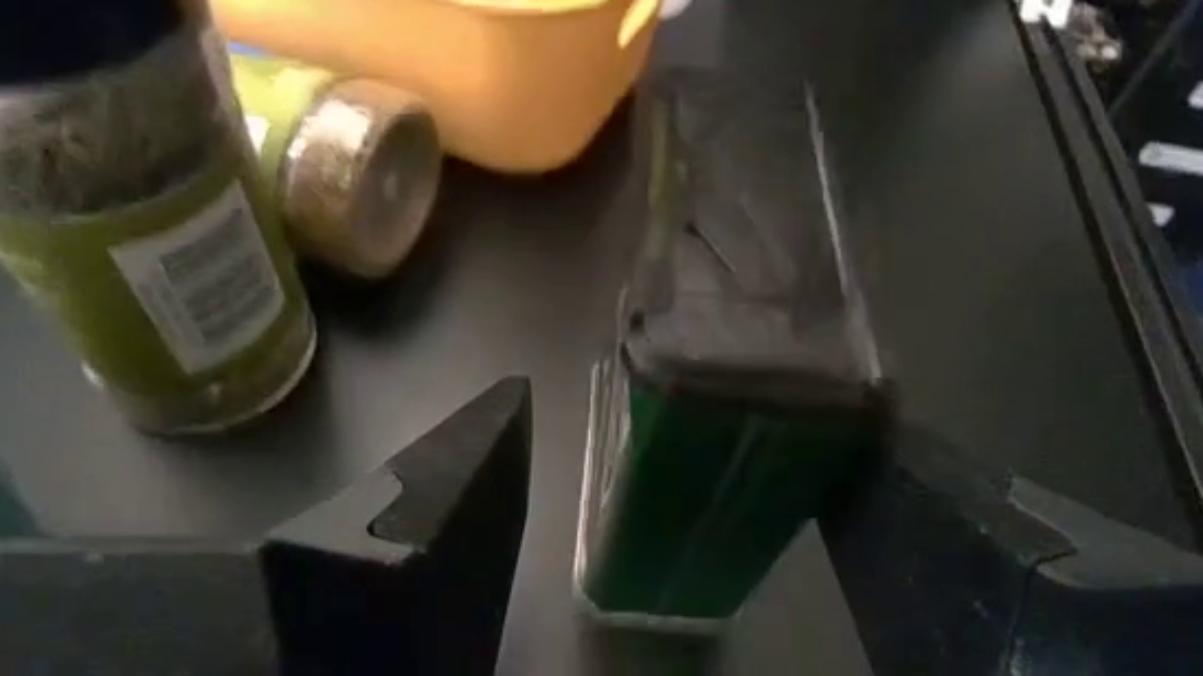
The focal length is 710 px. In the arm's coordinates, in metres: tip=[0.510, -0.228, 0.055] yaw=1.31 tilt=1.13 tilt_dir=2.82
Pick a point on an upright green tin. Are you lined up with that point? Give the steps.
Upright green tin: at (721, 433)
Spot straight below the gripper: (649, 413)
Offset right in the picture ~ 0.002 m
Offset up in the picture ~ -0.019 m
Picture right, in the arm's axes = (cos(yaw), sin(yaw)) = (cos(1.31), sin(1.31)) = (0.258, 0.966)
Picture up, in the arm's axes = (-sin(yaw), cos(yaw)) = (-0.966, 0.258)
Move = offset right * picture right + offset up * picture up = 0.002 * (0.258, 0.966) + (-0.019) * (-0.966, 0.258) = (0.019, -0.003) m
Goal = tip + move = (0.510, -0.228) + (0.019, -0.003) = (0.529, -0.231) m
Distance to move = sqrt(0.019**2 + (-0.003)**2) = 0.019 m
Lined up (within 0.02 m)? 0.019 < 0.02, so yes
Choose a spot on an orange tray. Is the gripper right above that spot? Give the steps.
Orange tray: at (512, 38)
Spot straight below the gripper: (649, 413)
Offset right in the picture ~ -0.028 m
Offset up in the picture ~ 0.098 m
Picture right, in the arm's axes = (cos(yaw), sin(yaw)) = (cos(1.31), sin(1.31)) = (0.258, 0.966)
Picture up, in the arm's axes = (-sin(yaw), cos(yaw)) = (-0.966, 0.258)
Move = offset right * picture right + offset up * picture up = -0.028 * (0.258, 0.966) + 0.098 * (-0.966, 0.258) = (-0.102, -0.002) m
Goal = tip + move = (0.510, -0.228) + (-0.102, -0.002) = (0.408, -0.230) m
Distance to move = sqrt((-0.102)**2 + (-0.002)**2) = 0.102 m
Lined up (within 0.02 m)? 0.102 >= 0.02, so no
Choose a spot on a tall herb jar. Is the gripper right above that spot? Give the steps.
Tall herb jar: at (106, 194)
Spot straight below the gripper: (649, 413)
Offset right in the picture ~ -0.083 m
Offset up in the picture ~ 0.019 m
Picture right, in the arm's axes = (cos(yaw), sin(yaw)) = (cos(1.31), sin(1.31)) = (0.258, 0.966)
Picture up, in the arm's axes = (-sin(yaw), cos(yaw)) = (-0.966, 0.258)
Move = offset right * picture right + offset up * picture up = -0.083 * (0.258, 0.966) + 0.019 * (-0.966, 0.258) = (-0.040, -0.075) m
Goal = tip + move = (0.510, -0.228) + (-0.040, -0.075) = (0.470, -0.303) m
Distance to move = sqrt((-0.040)**2 + (-0.075)**2) = 0.085 m
Lined up (within 0.02 m)? 0.085 >= 0.02, so no
